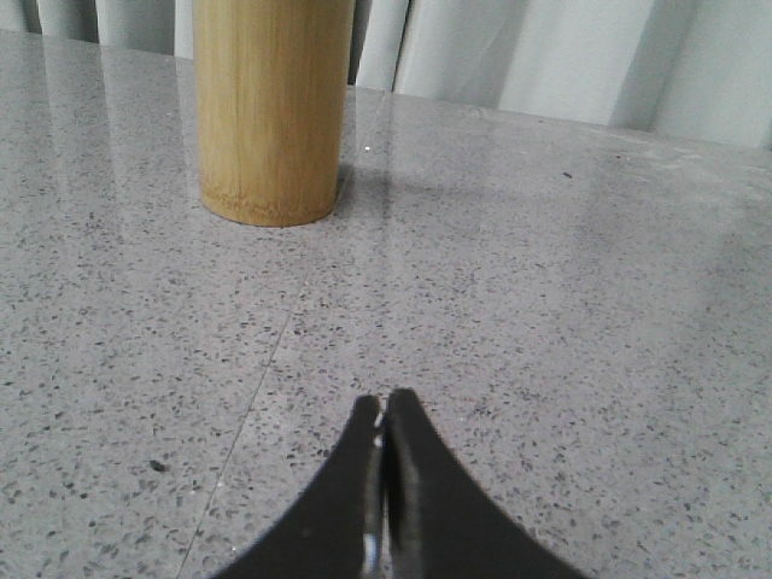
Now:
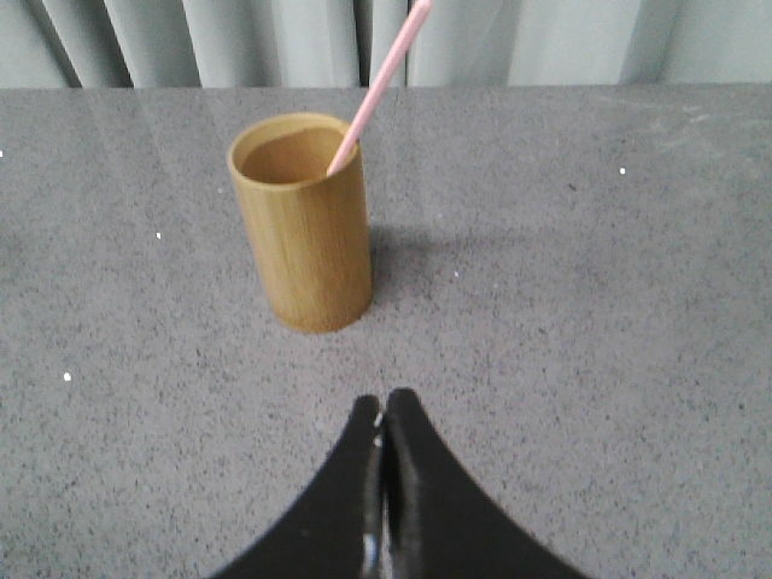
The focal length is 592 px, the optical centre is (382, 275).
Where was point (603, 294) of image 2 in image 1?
[610, 249]
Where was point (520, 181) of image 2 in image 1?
[511, 163]
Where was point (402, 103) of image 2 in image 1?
[387, 99]
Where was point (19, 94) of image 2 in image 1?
out of view
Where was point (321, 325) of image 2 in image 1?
[264, 210]
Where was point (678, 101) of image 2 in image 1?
[669, 143]
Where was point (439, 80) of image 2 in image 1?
[427, 94]
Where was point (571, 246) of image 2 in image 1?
[569, 211]
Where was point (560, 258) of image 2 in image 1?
[557, 218]
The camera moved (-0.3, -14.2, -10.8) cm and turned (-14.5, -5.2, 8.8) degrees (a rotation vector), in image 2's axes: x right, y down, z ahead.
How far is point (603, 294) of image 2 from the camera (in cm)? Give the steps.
In image 1: (610, 249)
Lens distortion: small
Without the rotation = (610, 249) rotated by (14.5, 5.2, -8.8) degrees = (669, 47)
Shift in y = 47 - 294 = -247 px
Pixels from centre = 47 - 275 = -228 px
Depth = (focal length * move down - pixels from centre * move ahead) / shift = (592 * (-14.2) - (-228) * (-10.8)) / (-247) = (-8406.4 - 2462.4) / (-247) = -10868.8 / (-247) = 44.0 cm
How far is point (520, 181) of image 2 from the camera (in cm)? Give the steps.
In image 1: (511, 163)
Lens distortion: small
Without the rotation = (511, 163) rotated by (14.5, 5.2, -8.8) degrees = (550, -34)
Shift in y = -34 - 181 = -215 px
Pixels from centre = -34 - 275 = -309 px
Depth = (focal length * move down - pixels from centre * move ahead) / shift = (592 * (-14.2) - (-309) * (-10.8)) / (-215) = (-8406.4 - 3337.2) / (-215) = -11743.6 / (-215) = 54.6 cm
